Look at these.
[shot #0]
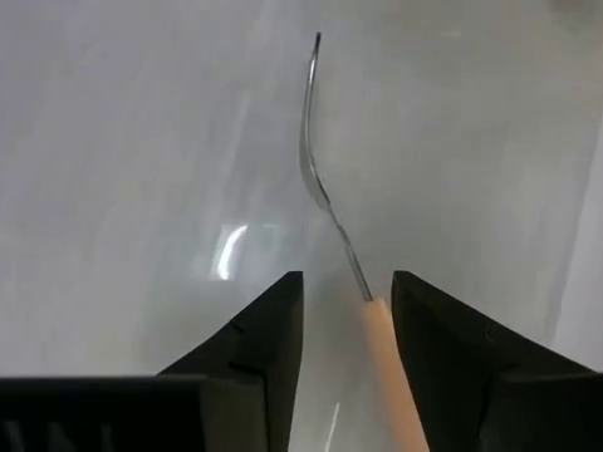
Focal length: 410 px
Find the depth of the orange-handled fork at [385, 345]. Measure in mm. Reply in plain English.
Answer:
The distance between the lens and the orange-handled fork at [385, 345] is 155 millimetres.
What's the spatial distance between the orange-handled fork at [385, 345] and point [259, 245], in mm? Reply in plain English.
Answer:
The orange-handled fork at [385, 345] and point [259, 245] are 61 millimetres apart.
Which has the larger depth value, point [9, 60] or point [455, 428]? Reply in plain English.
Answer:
Comparing how far point [9, 60] and point [455, 428] are from the camera, the farther is point [9, 60].
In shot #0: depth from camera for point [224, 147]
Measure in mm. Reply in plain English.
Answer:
The estimated depth of point [224, 147] from the camera is 161 millimetres.
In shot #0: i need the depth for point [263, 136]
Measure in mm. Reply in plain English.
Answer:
Point [263, 136] sits 160 millimetres from the camera.
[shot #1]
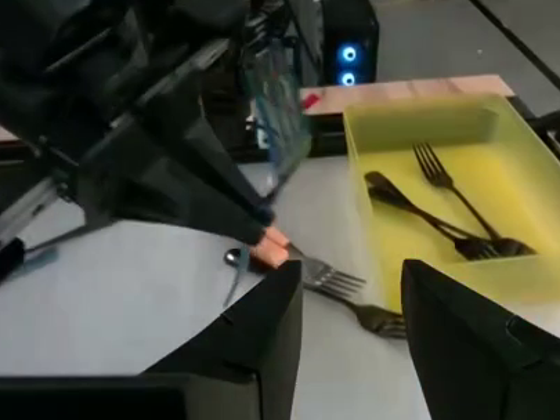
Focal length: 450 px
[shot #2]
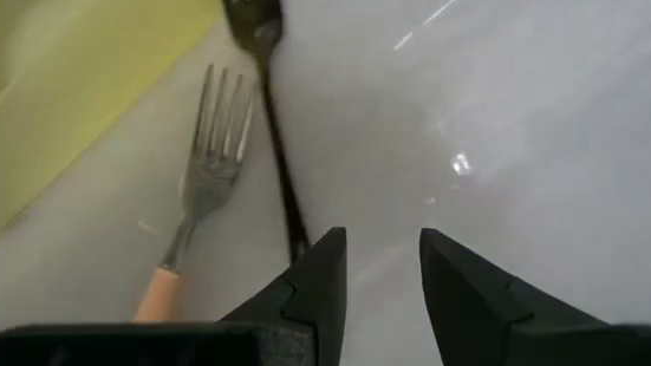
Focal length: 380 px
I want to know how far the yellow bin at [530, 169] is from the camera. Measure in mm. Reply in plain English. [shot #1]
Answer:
Seen from the camera, the yellow bin at [530, 169] lies at a depth of 458 millimetres.
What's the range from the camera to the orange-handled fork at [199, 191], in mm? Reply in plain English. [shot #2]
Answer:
The depth of the orange-handled fork at [199, 191] is 183 millimetres.
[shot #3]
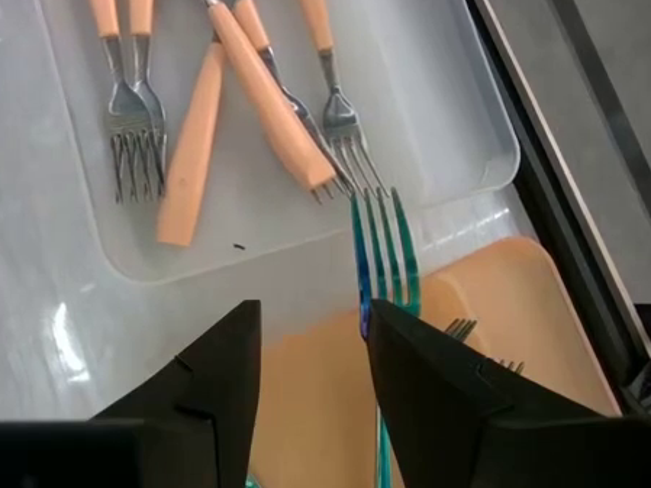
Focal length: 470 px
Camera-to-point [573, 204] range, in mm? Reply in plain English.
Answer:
The estimated depth of point [573, 204] from the camera is 292 millimetres.
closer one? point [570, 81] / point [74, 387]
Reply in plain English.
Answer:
Of point [74, 387] and point [570, 81], the one nearer the lens is point [74, 387].
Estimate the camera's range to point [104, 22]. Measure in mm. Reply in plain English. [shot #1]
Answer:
The camera sees point [104, 22] at a depth of 185 millimetres.
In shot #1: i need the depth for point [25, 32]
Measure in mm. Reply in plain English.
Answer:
The estimated depth of point [25, 32] from the camera is 165 millimetres.
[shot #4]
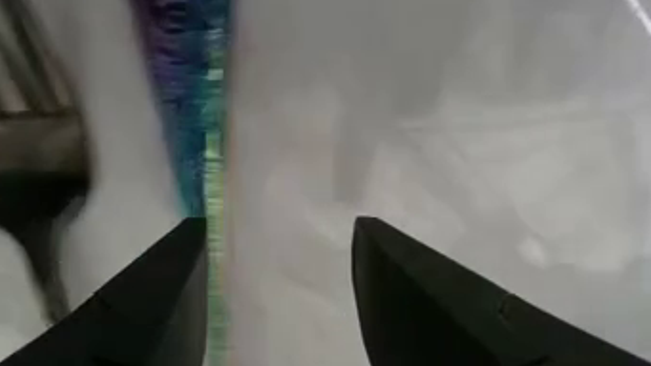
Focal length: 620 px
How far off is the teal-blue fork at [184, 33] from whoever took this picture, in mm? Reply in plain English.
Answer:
The estimated depth of the teal-blue fork at [184, 33] from the camera is 93 millimetres.
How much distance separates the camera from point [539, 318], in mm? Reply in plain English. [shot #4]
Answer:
From where the picture was taken, point [539, 318] is about 77 millimetres away.
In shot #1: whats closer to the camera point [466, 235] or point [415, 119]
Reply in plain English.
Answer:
Out of point [466, 235] and point [415, 119], closest to the camera is point [466, 235].
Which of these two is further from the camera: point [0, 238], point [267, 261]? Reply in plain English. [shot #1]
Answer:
Between point [0, 238] and point [267, 261], the one lying at greater depth is point [267, 261].
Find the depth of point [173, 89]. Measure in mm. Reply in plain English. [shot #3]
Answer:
The camera sees point [173, 89] at a depth of 248 millimetres.
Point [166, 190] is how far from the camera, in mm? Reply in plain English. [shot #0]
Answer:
Point [166, 190] has a depth from the camera of 161 millimetres.
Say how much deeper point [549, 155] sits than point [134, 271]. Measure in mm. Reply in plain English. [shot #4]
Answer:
Relative to the camera, point [549, 155] is deeper than point [134, 271] by 38 millimetres.
